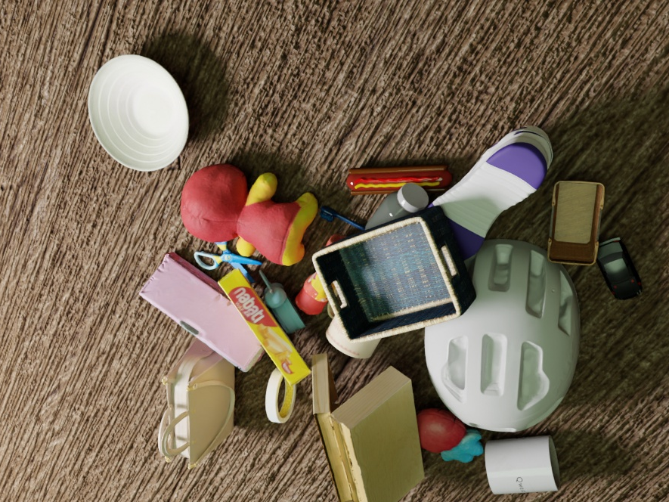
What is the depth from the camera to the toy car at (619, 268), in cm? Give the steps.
Edge pixels: (604, 240), (631, 298)
Actual size across the view ≈ 8.7 cm
Size in pixels = √((631 − 604)² + (298 − 240)²) = 64 px
Focal length ≈ 690 px
Depth = focal length × actual size ÷ size in pixels = 690 × 8.7 ÷ 64 = 93.8 cm
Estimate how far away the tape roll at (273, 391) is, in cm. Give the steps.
Edge pixels: (279, 370), (272, 422)
Actual size across the view ≈ 8.9 cm
Size in pixels = √((279 − 272)² + (422 − 370)²) = 52 px
Depth = focal length × actual size ÷ size in pixels = 690 × 8.9 ÷ 52 = 118.1 cm
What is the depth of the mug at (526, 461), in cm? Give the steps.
Edge pixels: (484, 463), (558, 463)
Actual size across the view ≈ 11.6 cm
Size in pixels = 558 − 484 = 74 px
Depth = focal length × actual size ÷ size in pixels = 690 × 11.6 ÷ 74 = 108.2 cm
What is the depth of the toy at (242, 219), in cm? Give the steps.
Edge pixels: (182, 190), (306, 230)
Actual size across the view ≈ 20.2 cm
Size in pixels = √((306 − 182)² + (230 − 190)²) = 130 px
Depth = focal length × actual size ÷ size in pixels = 690 × 20.2 ÷ 130 = 107.2 cm
